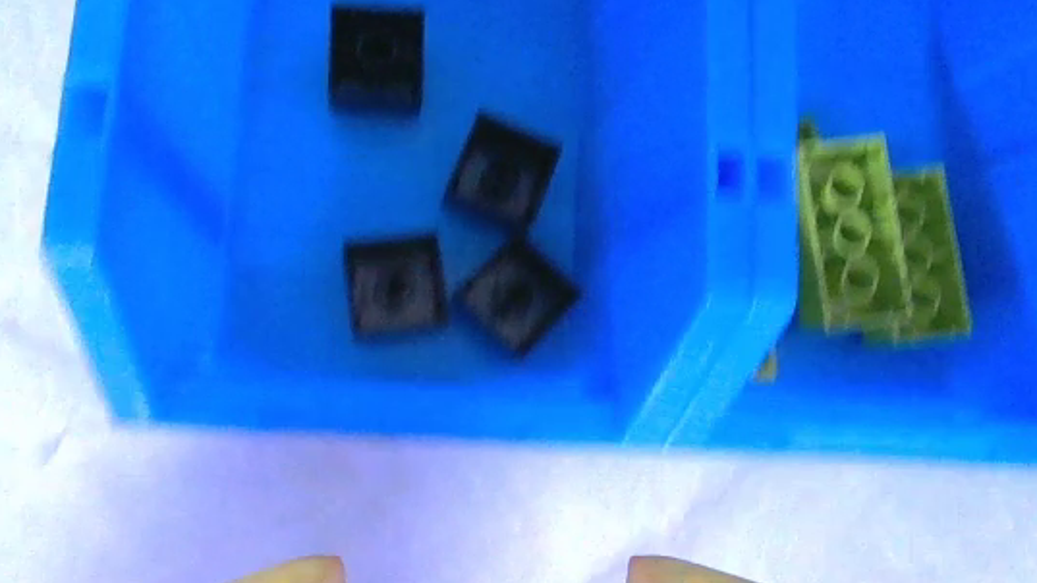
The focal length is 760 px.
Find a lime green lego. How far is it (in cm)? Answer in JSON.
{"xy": [852, 288], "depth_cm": 26.2}
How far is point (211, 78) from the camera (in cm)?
23.3
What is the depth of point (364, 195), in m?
0.27
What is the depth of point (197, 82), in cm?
21.9
